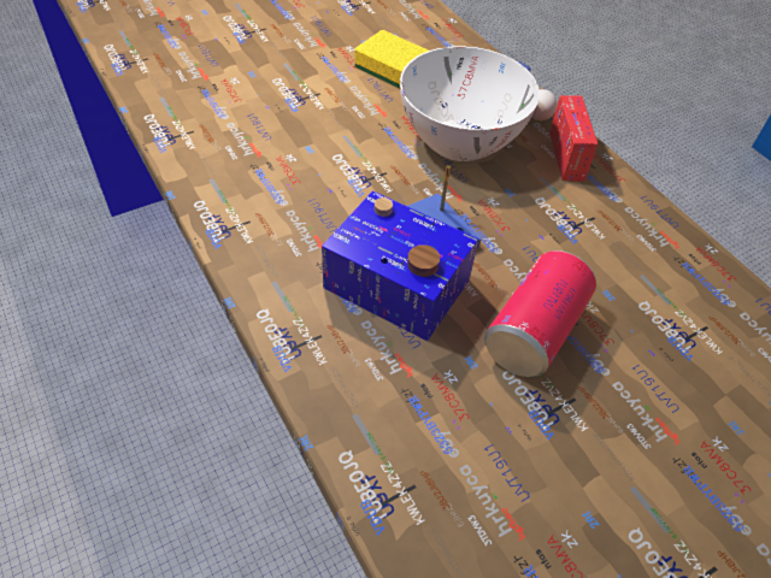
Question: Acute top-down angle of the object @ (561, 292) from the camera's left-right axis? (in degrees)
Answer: 56

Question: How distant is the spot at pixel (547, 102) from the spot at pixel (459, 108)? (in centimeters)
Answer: 11

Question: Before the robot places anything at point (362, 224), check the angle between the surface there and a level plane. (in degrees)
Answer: 0

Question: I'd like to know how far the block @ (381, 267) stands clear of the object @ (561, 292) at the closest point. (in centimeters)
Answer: 5

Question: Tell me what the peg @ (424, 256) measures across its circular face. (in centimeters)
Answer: 3

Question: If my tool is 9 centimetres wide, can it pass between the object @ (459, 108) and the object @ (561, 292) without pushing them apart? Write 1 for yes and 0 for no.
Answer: 1

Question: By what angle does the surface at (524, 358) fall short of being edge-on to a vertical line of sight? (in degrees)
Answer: 0

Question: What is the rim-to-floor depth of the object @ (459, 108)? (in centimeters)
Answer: 8

